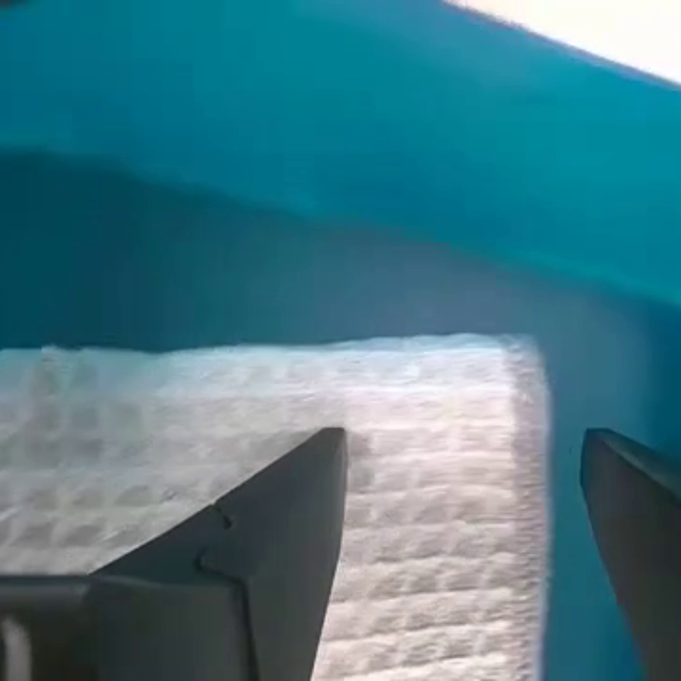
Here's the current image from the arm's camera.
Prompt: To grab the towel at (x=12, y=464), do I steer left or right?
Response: left

